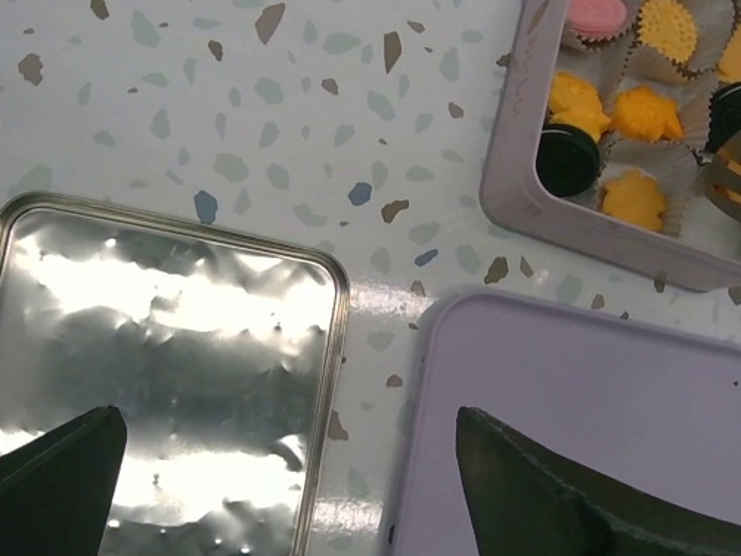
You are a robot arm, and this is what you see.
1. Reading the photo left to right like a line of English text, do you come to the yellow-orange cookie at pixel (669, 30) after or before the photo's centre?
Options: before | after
after
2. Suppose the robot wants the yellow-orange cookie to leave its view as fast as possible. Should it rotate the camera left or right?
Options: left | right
left
